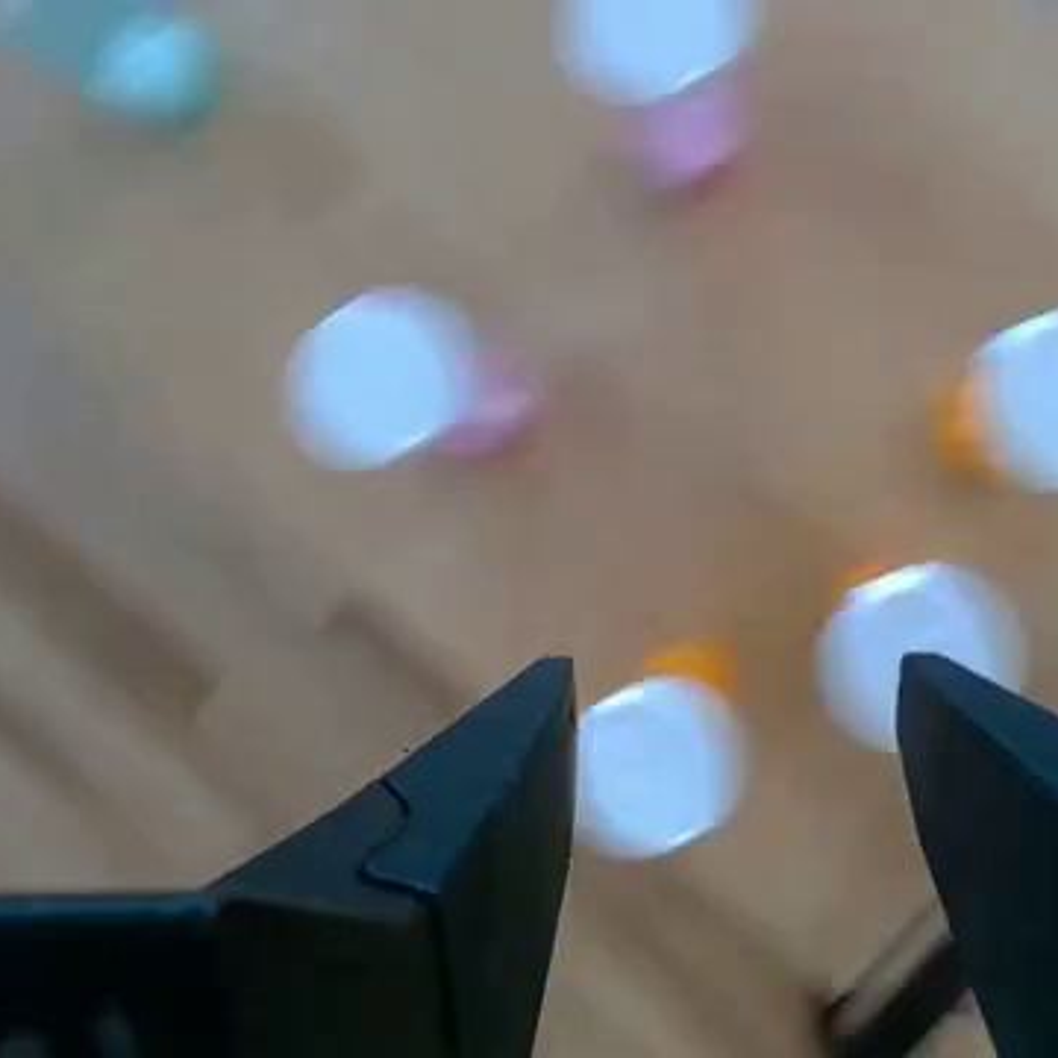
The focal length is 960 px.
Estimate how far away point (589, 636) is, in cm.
21.7
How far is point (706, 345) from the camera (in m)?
0.212
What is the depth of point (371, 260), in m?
0.218
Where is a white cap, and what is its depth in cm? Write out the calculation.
Pixel: (659, 739)
Edge pixels: (659, 680), (659, 853)
Apparent span = 853 - 680 = 173 px
True span: about 2.8 cm
Distance from the camera = focal length * true span / apparent span = 960 * 2.8 / 173 = 15.5 cm
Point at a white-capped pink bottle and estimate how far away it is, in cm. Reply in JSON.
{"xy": [653, 54], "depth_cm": 14.8}
